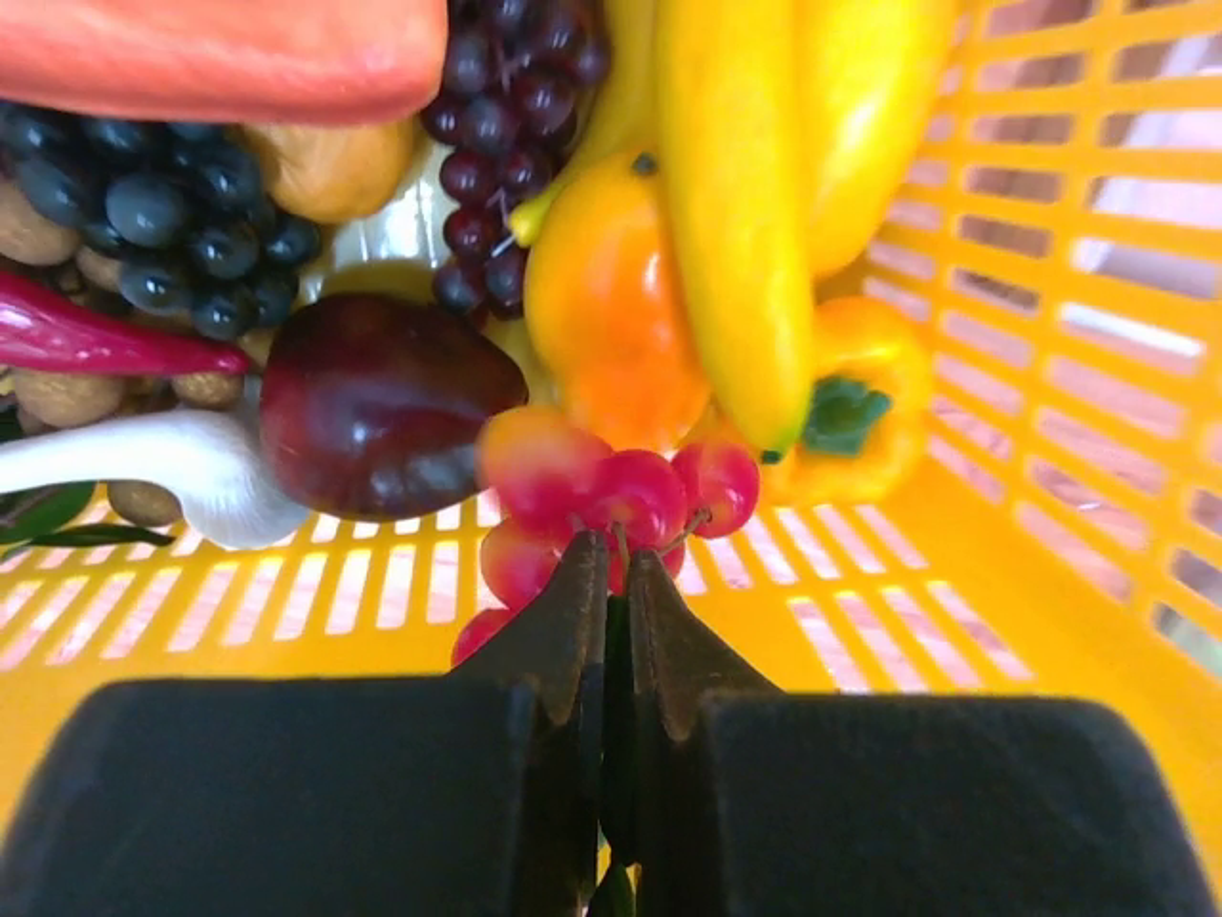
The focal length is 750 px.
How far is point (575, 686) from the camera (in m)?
0.08
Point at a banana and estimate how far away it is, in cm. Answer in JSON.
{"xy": [736, 191], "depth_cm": 18.6}
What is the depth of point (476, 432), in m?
0.24
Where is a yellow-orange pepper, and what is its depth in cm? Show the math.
Location: (860, 383)
Edges: (824, 501), (895, 311)
Size in the image = √((895 - 824)² + (501 - 311)²) = 203 px
True size ≈ 6.7 cm
Depth = focal length · true size / size in the image = 750 · 6.7 / 203 = 24.8 cm
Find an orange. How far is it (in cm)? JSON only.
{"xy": [602, 287], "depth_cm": 22.3}
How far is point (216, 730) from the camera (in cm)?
3.2
